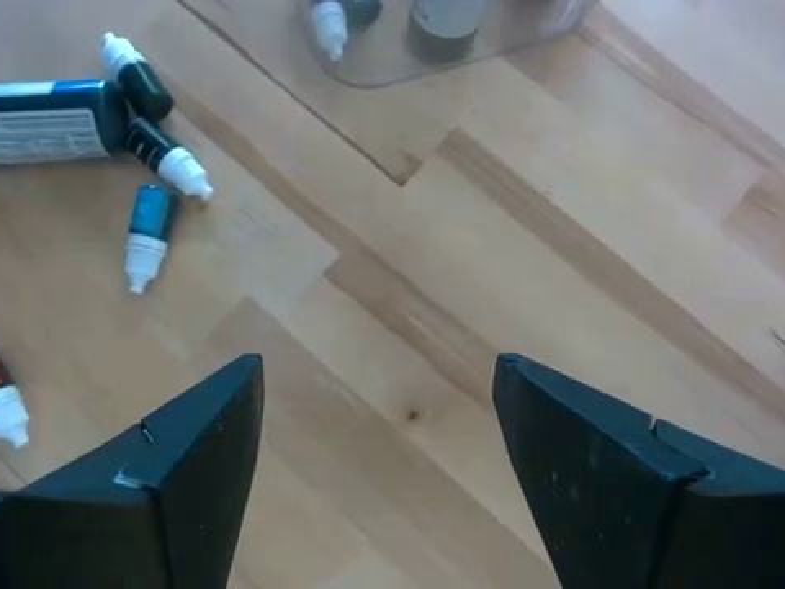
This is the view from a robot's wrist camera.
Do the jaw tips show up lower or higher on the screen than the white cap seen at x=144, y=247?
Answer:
Lower.
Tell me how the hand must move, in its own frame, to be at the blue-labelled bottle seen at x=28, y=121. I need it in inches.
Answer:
Left by 5.8in, up by 1.8in and forward by 5.7in.
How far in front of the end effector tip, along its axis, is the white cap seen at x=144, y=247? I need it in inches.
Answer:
5.3in.
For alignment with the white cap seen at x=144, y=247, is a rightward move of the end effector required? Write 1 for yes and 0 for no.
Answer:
0
